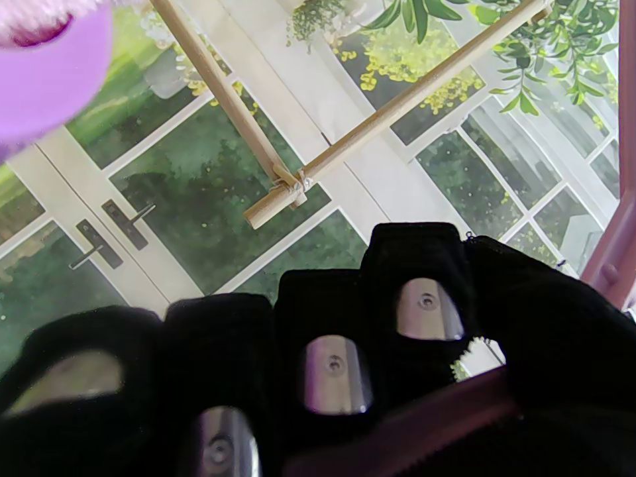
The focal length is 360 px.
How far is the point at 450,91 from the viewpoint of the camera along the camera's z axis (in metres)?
0.542

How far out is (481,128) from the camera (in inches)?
21.56

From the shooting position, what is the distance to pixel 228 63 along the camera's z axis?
19.32 inches

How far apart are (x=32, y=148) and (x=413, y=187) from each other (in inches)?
19.89

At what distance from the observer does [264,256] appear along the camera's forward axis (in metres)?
0.491

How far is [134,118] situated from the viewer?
1.548ft

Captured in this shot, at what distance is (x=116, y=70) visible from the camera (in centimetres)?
46.9

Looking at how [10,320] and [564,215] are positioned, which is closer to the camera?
[10,320]

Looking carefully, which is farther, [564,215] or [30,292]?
[564,215]

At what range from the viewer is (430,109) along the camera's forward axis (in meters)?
0.536

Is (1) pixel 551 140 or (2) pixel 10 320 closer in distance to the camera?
(2) pixel 10 320

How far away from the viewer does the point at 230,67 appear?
0.491 m

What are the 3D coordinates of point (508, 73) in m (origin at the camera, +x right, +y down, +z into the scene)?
(0.299, -0.259, 0.562)

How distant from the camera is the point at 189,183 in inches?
18.88

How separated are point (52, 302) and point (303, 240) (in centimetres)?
33.2

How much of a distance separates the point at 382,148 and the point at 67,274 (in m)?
0.455

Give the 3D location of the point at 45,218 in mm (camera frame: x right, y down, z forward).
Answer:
(-346, -26, 463)

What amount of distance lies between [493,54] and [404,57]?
0.507 ft

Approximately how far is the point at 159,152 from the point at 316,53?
0.253 meters

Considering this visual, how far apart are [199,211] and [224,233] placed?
0.043 metres

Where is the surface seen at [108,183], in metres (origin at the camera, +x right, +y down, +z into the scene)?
(-0.269, -0.070, 0.471)
